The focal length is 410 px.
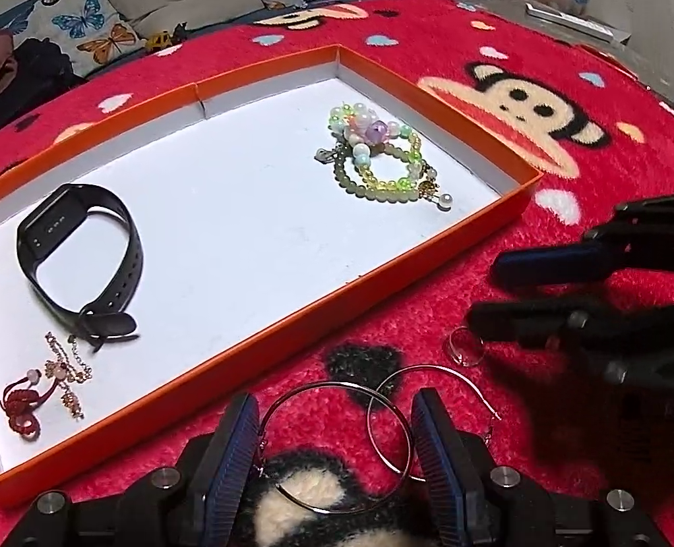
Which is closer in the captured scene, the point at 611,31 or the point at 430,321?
the point at 430,321

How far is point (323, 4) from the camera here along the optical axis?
4.741ft

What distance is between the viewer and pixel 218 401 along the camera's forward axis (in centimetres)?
14.4

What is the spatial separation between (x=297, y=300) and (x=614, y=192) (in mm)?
228

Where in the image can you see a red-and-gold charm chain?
[45,389]

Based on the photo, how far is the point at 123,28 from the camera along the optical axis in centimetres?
119.6

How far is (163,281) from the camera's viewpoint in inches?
6.93

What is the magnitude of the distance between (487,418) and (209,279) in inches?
5.21

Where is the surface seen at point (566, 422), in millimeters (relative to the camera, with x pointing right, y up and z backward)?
(94, -60, -138)

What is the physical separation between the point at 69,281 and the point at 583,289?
0.860ft

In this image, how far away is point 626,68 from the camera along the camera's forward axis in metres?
0.394

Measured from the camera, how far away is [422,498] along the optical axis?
0.123 meters

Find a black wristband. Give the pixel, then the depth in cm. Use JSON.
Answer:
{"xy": [84, 257], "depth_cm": 18.4}

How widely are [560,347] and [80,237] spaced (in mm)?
234

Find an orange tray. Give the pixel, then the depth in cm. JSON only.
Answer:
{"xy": [479, 144], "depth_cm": 21.7}

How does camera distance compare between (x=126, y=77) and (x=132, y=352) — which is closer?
(x=132, y=352)

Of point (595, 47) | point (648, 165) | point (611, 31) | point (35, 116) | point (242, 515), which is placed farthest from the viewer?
point (611, 31)

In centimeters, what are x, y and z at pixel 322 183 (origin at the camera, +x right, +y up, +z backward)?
(-0.8, 4.9, -21.8)

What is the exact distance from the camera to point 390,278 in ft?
0.516

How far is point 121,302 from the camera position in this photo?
0.160m
